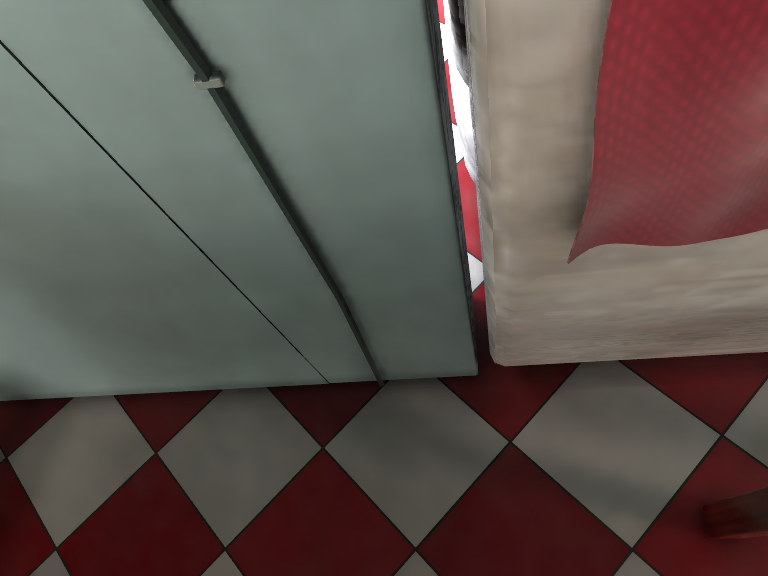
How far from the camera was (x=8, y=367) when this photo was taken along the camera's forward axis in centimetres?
83.3

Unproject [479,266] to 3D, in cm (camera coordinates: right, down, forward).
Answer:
(16.2, -3.6, 93.9)

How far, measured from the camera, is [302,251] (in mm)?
519

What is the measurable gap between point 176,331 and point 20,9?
1.507ft

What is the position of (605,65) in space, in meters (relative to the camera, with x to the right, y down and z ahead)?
(0.081, -0.082, 0.204)

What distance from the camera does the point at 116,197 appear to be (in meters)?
0.444

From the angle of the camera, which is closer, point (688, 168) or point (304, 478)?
point (688, 168)

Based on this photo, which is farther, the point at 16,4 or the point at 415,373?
the point at 415,373

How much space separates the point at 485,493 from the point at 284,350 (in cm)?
34.6

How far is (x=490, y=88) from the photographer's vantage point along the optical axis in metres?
0.234

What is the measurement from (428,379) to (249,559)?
37.0cm

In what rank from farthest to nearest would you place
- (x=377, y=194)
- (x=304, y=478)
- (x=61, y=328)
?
(x=304, y=478) → (x=61, y=328) → (x=377, y=194)

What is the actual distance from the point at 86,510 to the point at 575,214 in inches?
35.66

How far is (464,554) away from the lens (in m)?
0.751

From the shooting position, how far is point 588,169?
0.276 metres

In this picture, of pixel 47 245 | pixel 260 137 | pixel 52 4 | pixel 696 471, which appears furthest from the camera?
pixel 696 471

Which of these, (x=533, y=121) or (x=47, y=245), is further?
(x=47, y=245)

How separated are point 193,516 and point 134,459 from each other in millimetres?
148

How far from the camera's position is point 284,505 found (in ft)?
2.711

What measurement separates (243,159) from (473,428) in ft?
1.867

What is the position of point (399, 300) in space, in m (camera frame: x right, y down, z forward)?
(0.017, 0.014, 0.614)

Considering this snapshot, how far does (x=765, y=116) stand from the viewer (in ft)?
0.742

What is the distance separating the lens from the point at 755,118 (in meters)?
0.225
